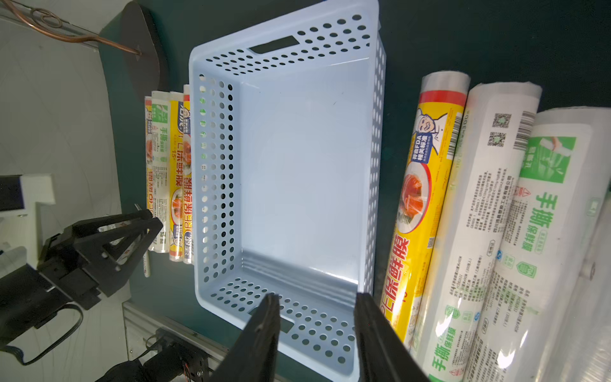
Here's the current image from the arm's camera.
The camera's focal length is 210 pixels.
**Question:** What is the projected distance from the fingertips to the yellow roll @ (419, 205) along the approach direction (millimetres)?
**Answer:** 117

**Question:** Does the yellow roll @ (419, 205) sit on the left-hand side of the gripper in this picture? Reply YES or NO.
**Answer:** NO

